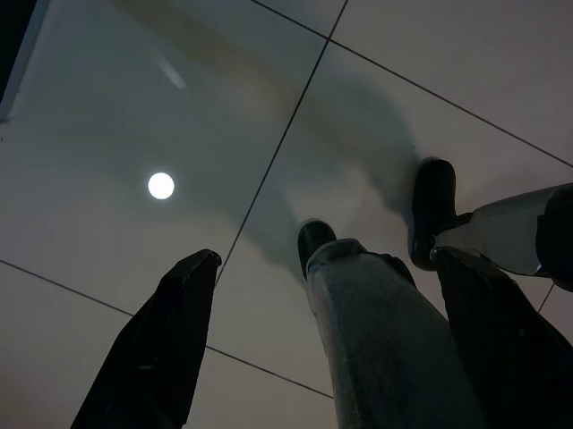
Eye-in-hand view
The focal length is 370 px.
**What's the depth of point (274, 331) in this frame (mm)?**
The camera is 669 millimeters from point (274, 331).

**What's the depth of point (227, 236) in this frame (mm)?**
The camera is 637 millimeters from point (227, 236).

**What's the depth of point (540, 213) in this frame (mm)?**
The camera is 358 millimeters from point (540, 213).

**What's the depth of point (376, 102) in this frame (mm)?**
The camera is 628 millimeters from point (376, 102).

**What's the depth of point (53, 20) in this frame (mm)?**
The camera is 590 millimeters from point (53, 20).

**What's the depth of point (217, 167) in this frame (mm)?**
The camera is 620 millimeters from point (217, 167).

